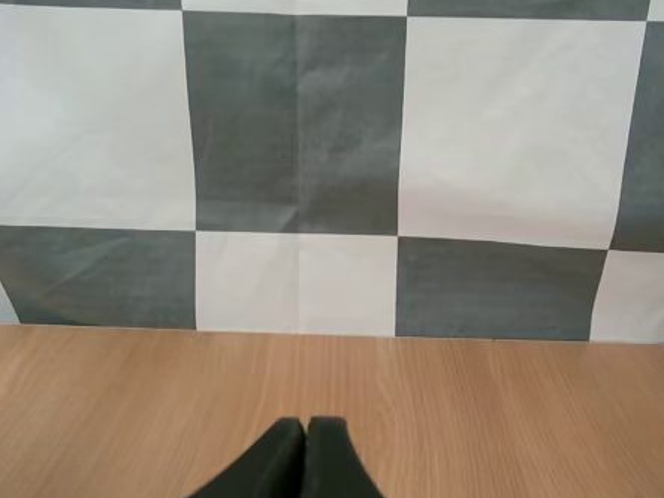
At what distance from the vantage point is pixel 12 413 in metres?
0.370

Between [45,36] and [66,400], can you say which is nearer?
[66,400]

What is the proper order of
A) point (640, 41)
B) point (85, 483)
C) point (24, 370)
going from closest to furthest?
point (85, 483) → point (640, 41) → point (24, 370)

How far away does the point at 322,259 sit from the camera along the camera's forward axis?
1.492ft

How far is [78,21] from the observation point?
42.8 centimetres

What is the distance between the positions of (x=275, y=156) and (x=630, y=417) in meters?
0.308

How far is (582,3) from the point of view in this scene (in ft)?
1.234

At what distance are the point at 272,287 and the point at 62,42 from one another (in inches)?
9.08

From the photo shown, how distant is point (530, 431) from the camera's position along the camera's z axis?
352 mm

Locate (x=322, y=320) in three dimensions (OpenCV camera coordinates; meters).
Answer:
(-0.007, 0.057, 0.461)

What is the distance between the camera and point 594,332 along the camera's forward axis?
44.5cm

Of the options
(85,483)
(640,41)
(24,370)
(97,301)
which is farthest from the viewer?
(97,301)

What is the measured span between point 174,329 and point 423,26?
293 mm

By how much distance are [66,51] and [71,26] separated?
0.70 inches

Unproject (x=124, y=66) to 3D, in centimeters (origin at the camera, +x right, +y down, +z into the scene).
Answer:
(-14.7, -13.0, 43.3)

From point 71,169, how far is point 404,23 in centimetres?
26.7

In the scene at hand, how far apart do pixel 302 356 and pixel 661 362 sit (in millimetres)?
272

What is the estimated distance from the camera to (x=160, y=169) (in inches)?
17.69

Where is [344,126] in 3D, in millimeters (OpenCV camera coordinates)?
(10, -88, 427)

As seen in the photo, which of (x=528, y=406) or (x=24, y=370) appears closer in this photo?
(x=528, y=406)

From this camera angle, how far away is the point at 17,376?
1.335 ft

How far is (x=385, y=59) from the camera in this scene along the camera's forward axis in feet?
1.345

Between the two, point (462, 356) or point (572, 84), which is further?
point (462, 356)
